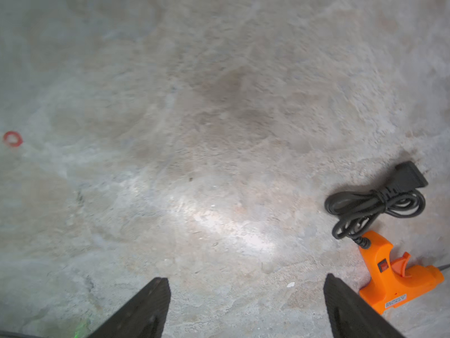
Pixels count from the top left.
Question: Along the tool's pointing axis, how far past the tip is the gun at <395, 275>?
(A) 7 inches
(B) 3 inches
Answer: (B)

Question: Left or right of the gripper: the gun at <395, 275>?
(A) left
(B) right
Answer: (B)

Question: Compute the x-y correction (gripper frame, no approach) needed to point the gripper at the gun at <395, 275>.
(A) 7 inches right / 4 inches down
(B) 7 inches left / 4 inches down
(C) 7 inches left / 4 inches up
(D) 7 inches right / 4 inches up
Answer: (A)

